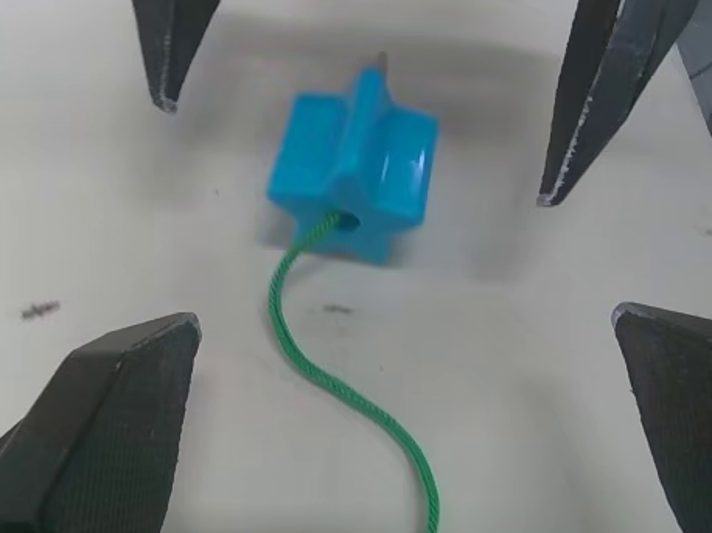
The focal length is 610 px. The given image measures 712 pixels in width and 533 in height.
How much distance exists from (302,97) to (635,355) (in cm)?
8.2

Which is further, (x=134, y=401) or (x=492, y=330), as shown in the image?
(x=492, y=330)

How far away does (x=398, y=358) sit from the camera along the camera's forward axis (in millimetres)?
123

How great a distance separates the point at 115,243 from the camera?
0.431 ft

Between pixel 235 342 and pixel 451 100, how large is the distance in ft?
0.290

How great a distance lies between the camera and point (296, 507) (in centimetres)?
10.6

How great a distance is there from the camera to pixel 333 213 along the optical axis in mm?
124

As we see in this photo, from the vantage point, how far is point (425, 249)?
5.44 inches

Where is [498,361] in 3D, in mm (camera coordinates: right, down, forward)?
(29, 19, 125)

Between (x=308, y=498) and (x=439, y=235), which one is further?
(x=439, y=235)

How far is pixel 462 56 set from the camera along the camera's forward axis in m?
0.175

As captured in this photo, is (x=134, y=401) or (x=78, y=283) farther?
(x=78, y=283)

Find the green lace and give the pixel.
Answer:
(358,400)

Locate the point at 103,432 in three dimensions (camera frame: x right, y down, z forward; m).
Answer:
(-0.028, 0.018, 0.067)

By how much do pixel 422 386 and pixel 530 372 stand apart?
2.3 cm

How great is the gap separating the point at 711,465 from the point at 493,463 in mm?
44

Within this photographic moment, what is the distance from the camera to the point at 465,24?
0.600 feet

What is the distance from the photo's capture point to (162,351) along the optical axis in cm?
8.6
